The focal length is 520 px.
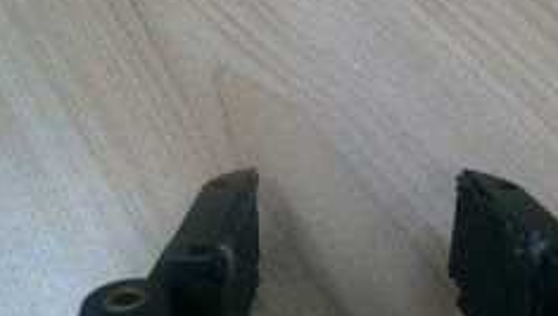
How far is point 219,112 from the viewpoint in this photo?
0.421 feet

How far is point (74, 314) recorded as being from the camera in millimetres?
108

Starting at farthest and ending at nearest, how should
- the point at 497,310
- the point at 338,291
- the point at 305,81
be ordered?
the point at 305,81 → the point at 338,291 → the point at 497,310

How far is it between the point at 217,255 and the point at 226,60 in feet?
0.248

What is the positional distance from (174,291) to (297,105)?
2.67 inches

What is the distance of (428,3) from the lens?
0.141 metres

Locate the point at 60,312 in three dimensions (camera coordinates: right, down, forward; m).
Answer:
(-0.046, 0.032, 0.108)

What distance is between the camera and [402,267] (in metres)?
0.109

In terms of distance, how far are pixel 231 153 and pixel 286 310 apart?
0.128 ft

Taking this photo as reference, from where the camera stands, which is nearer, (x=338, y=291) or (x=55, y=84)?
(x=338, y=291)

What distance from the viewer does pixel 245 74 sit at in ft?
0.436

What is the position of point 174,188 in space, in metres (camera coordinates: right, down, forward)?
(-0.024, 0.007, 0.120)

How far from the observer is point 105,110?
0.427 ft

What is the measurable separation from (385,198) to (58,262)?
0.074 m

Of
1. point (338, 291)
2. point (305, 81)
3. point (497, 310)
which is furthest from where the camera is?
point (305, 81)

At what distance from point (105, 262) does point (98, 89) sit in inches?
1.78

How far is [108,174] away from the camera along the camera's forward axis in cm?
12.2

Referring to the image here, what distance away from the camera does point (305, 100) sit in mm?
129

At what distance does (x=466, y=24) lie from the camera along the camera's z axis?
13.7cm

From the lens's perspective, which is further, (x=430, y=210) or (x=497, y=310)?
(x=430, y=210)

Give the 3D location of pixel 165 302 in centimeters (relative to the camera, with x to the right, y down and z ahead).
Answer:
(-1.5, 1.9, 6.8)

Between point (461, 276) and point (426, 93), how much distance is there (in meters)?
0.048
